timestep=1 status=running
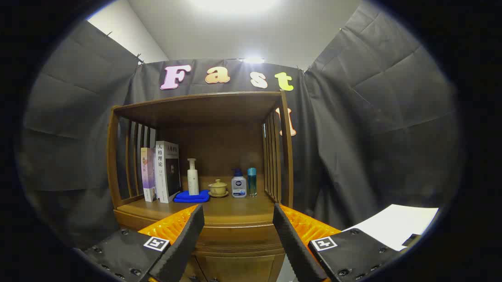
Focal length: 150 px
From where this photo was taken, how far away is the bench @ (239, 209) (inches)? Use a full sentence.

The range from the camera to the bench @ (239, 209) is 17.2 inches.

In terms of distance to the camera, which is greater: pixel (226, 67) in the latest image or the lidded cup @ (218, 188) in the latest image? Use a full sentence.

Of pixel (226, 67) in the latest image and the lidded cup @ (218, 188) in the latest image, the camera is farther from pixel (226, 67) in the latest image.

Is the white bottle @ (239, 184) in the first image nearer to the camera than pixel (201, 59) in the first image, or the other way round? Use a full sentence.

The nearer to the camera, of pixel (201, 59) in the first image and the white bottle @ (239, 184) in the first image, is the white bottle @ (239, 184) in the first image.

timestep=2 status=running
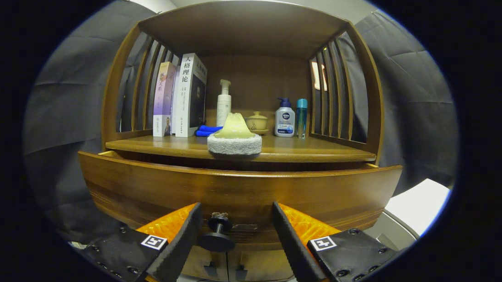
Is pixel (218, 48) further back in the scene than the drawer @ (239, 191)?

Yes

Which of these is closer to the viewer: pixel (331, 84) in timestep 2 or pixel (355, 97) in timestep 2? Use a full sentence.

Between pixel (331, 84) in timestep 2 and pixel (355, 97) in timestep 2, the one more in the foreground is pixel (355, 97) in timestep 2.

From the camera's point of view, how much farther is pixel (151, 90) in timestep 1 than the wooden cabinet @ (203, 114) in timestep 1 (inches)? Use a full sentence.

The distance from the camera to pixel (151, 90) in timestep 1 exceeds that to the wooden cabinet @ (203, 114) in timestep 1 by 23.8 inches.

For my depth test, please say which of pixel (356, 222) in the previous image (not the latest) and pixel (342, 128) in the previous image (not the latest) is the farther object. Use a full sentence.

Of pixel (356, 222) in the previous image (not the latest) and pixel (342, 128) in the previous image (not the latest), the camera is farther from pixel (342, 128) in the previous image (not the latest).

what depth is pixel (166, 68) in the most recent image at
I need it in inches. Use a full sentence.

Seen from the camera, pixel (166, 68) in the most recent image lies at a depth of 12.5 inches.

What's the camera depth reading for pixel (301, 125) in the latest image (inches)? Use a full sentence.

The camera is separated from pixel (301, 125) in the latest image by 18.3 inches.

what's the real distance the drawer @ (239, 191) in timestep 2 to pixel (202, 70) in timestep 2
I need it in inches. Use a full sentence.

The drawer @ (239, 191) in timestep 2 and pixel (202, 70) in timestep 2 sit about 17.9 inches from each other.

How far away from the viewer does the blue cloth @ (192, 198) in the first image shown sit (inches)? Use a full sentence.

The blue cloth @ (192, 198) in the first image shown is at a depth of 19.6 inches.

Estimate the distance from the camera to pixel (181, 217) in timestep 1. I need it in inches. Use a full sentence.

From the look of it, pixel (181, 217) in timestep 1 is 4.1 inches from the camera.

